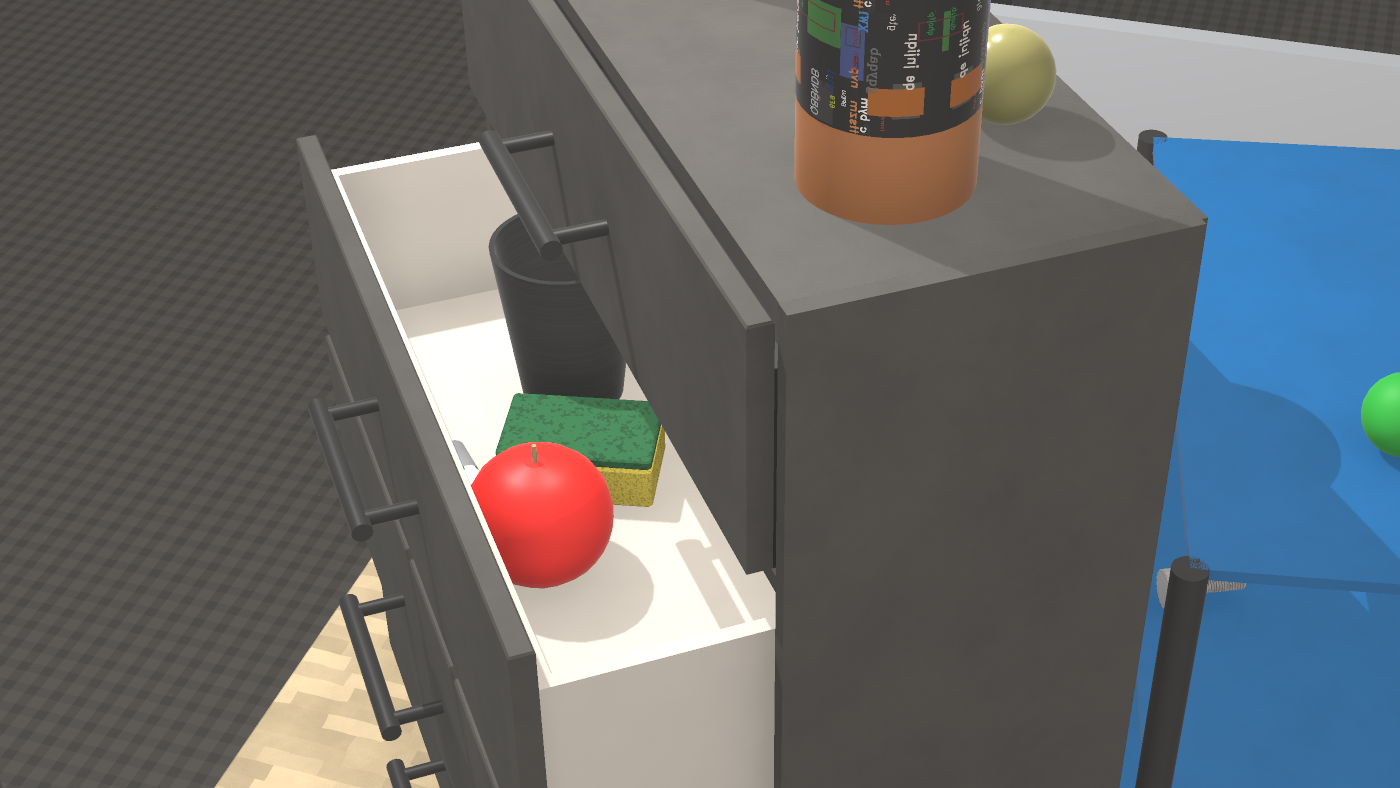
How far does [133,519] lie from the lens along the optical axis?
2.55 meters

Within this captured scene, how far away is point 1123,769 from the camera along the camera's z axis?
1.35 meters

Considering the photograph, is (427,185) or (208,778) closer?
(427,185)

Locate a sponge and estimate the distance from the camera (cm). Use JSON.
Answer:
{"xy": [597, 436], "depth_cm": 111.9}

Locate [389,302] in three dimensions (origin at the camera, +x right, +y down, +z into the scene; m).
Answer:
(-0.166, -0.049, 1.103)

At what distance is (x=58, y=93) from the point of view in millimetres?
3436

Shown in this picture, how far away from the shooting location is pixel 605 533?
1.05 metres

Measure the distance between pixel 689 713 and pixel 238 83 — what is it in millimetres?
2742

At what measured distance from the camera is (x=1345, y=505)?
1.00 metres

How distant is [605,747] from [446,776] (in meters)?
0.41

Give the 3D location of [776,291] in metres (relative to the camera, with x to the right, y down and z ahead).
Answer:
(0.029, -0.039, 0.792)

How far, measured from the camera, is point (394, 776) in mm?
1253

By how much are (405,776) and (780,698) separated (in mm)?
423

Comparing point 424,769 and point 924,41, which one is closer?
point 924,41

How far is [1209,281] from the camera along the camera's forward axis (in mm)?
1161

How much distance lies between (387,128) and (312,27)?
1.323 feet

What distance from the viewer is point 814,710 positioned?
0.91 meters

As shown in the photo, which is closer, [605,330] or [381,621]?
[605,330]
